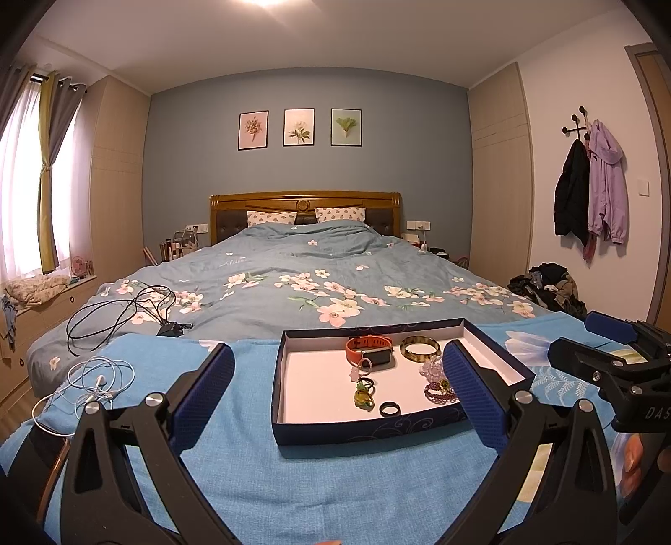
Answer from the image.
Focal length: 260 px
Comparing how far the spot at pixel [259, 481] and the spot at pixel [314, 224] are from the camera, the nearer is the spot at pixel [259, 481].
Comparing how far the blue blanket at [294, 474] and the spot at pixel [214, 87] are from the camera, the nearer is the blue blanket at [294, 474].
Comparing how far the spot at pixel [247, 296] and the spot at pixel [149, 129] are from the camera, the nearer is the spot at pixel [247, 296].
